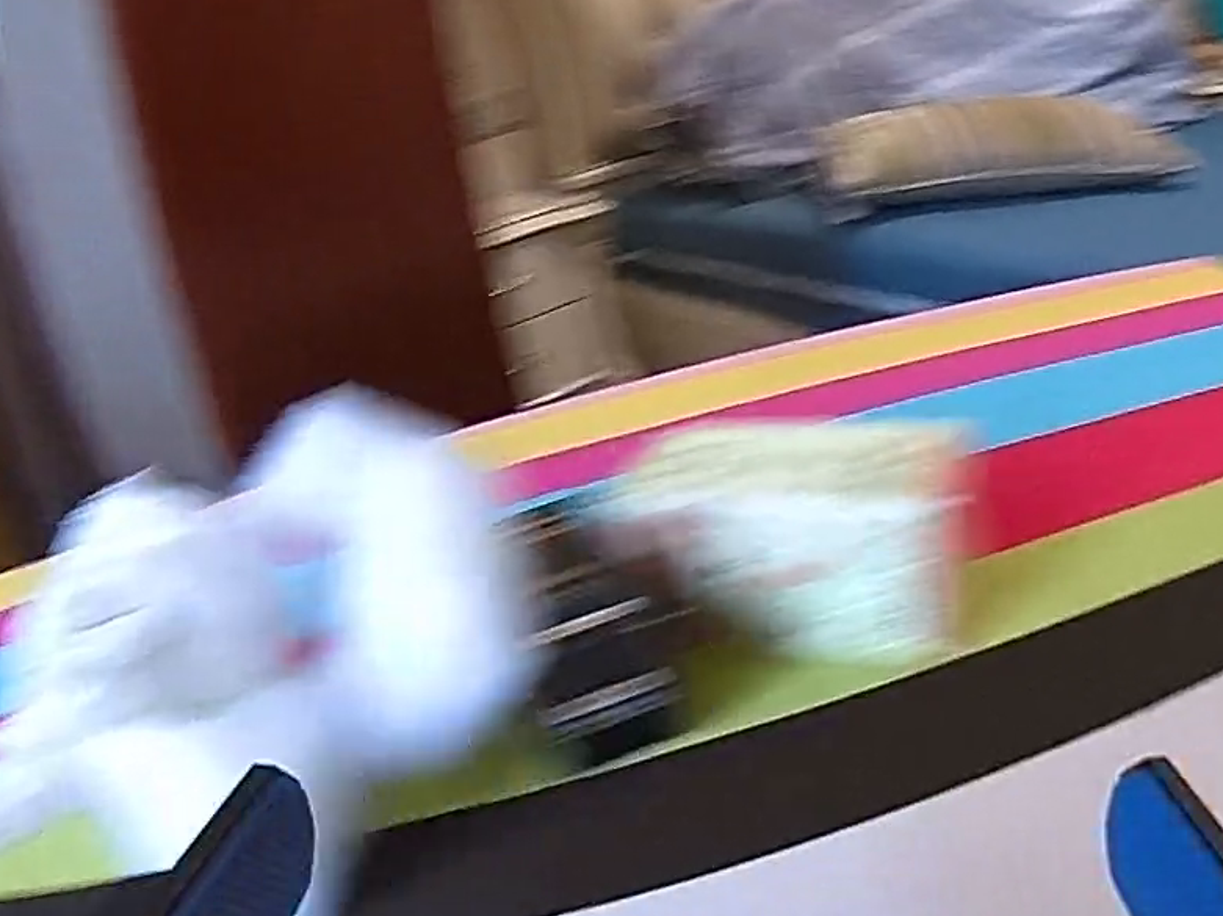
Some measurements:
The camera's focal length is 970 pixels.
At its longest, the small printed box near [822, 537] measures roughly 8.4 cm.
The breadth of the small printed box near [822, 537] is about 6.0 cm.
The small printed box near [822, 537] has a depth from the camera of 23.5 cm.
